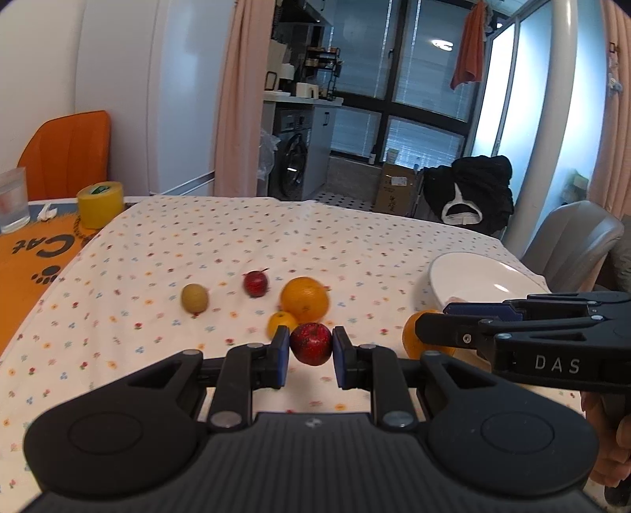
1. Need to know how much deeper the spot at pixel column 243, row 164 is than the spot at pixel column 127, row 140.
Around 42.2 centimetres
2. camera to the spot at pixel column 546, row 251 distance pls
Around 96.8 centimetres
3. How far is the spot at pixel column 243, row 164 from the spot at pixel column 327, row 47?
Around 207.8 centimetres
